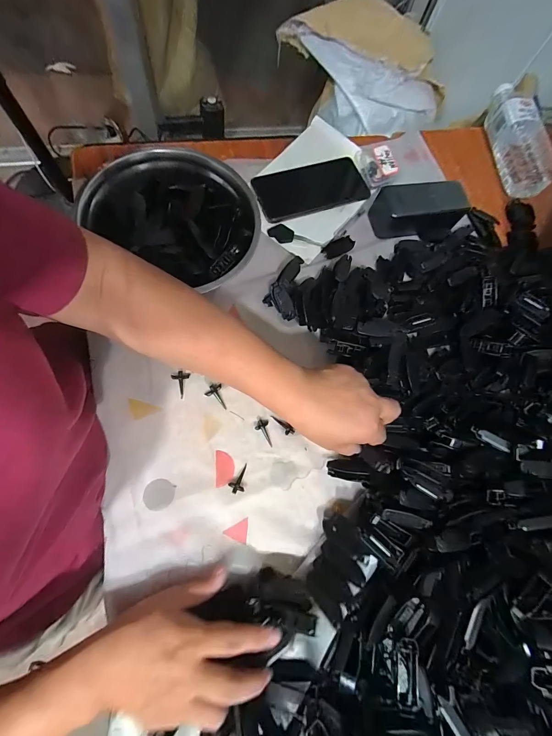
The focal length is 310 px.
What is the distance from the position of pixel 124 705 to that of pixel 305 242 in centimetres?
50.3

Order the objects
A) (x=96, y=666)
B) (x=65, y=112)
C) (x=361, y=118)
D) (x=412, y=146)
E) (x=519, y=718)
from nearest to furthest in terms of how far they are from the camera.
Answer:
(x=96, y=666) → (x=519, y=718) → (x=412, y=146) → (x=361, y=118) → (x=65, y=112)

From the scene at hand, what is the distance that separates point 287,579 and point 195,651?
0.098 metres

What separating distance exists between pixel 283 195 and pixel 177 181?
146 millimetres

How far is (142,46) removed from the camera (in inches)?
40.29

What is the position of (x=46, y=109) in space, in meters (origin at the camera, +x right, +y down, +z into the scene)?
(-0.956, -1.078, 1.312)

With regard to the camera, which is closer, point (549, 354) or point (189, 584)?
point (189, 584)

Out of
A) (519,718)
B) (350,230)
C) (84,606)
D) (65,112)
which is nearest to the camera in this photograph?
(519,718)

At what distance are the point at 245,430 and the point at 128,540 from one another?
158mm

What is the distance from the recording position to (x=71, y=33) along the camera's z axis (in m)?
1.135

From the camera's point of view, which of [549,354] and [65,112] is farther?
[65,112]

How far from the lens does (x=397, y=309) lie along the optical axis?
419mm

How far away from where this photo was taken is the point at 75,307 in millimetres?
249

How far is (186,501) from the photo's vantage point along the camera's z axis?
0.334 m

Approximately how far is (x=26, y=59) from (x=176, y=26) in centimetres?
73.0

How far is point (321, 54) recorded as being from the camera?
0.873 metres

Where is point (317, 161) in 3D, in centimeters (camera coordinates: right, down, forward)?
(6.1, -30.9, 46.9)

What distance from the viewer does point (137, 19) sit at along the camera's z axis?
0.962 metres

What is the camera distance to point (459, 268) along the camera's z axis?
0.434 metres

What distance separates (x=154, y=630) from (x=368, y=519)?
0.696ft

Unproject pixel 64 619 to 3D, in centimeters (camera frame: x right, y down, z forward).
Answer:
(-23.8, 28.4, 35.4)

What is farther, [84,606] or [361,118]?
[361,118]

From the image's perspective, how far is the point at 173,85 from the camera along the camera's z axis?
1.082 m
